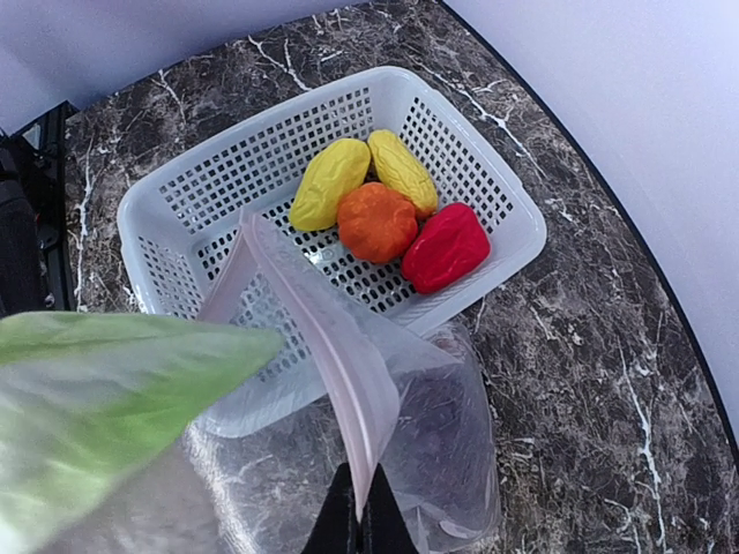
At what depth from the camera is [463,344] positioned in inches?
15.60

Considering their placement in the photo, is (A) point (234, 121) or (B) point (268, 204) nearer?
(B) point (268, 204)

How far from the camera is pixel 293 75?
53.1 cm

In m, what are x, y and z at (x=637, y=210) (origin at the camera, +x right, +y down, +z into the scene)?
(0.389, -0.093, 0.452)

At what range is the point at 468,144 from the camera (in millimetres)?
366

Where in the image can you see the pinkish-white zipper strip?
(310, 328)

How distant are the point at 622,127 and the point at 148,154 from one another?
651mm

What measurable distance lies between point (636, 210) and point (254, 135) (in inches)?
19.86

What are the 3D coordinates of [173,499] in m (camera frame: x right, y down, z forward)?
(-0.191, 0.228, 0.333)

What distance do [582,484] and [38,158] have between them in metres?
0.885

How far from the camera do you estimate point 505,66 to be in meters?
0.549

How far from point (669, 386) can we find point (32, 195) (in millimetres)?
885

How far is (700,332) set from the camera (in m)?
0.392

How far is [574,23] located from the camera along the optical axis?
0.407 metres

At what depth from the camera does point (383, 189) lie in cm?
38.2

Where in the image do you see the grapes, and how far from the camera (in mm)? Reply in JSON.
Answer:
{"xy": [450, 420], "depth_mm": 363}

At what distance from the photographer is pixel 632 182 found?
1.460 ft

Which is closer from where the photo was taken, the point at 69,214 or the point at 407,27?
the point at 69,214

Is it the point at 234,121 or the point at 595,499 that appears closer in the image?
the point at 595,499
